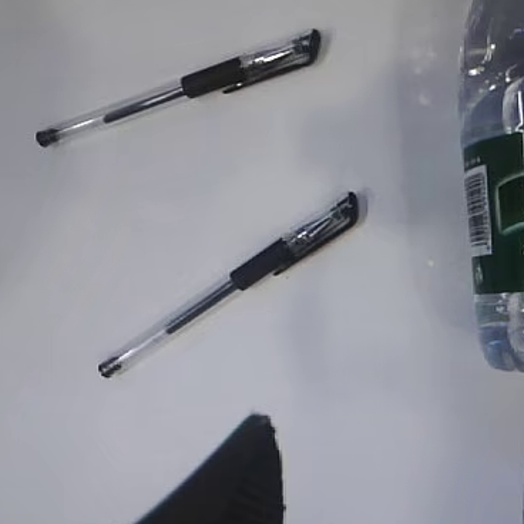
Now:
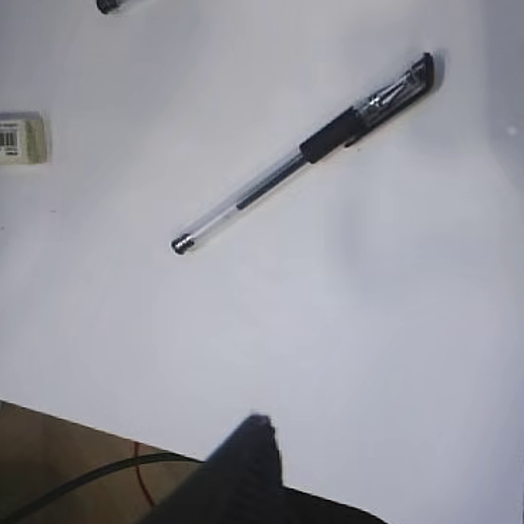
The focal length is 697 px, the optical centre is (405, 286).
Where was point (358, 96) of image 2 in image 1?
[287, 228]
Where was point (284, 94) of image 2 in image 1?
[216, 225]
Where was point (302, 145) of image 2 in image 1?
[233, 273]
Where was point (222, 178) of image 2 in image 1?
[153, 303]
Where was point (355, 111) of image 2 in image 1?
[284, 243]
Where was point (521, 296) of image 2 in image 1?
[442, 419]
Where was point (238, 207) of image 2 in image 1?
[167, 331]
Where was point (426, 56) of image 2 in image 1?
[350, 195]
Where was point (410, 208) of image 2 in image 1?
[336, 333]
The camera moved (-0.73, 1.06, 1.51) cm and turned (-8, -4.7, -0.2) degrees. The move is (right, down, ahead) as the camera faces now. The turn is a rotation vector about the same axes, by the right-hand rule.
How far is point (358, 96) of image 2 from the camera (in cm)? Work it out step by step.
Match in image 1: (287, 228)
Lens distortion: small
Corrected for the turn = (287, 228) rotated by (8, 4.7, 0.2) degrees = (344, 129)
Shift in y = 129 - 96 = 33 px
Pixels from centre = 129 - 286 = -157 px
Depth = (focal length × move down - pixels from centre × move ahead) / shift = (697 × 1.06 - (-157) × 1.51) / 33 = (738.82 - (-237.07)) / 33 = 975.89 / 33 = 29.6 cm
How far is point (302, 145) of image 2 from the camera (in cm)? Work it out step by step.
Match in image 1: (233, 273)
Lens distortion: small
Corrected for the turn = (233, 273) rotated by (8, 4.7, 0.2) degrees = (291, 175)
Shift in y = 175 - 145 = 30 px
Pixels from centre = 175 - 286 = -111 px
Depth = (focal length × move down - pixels from centre × move ahead) / shift = (697 × 1.06 - (-111) × 1.51) / 30 = (738.82 - (-167.61)) / 30 = 906.43 / 30 = 30.2 cm
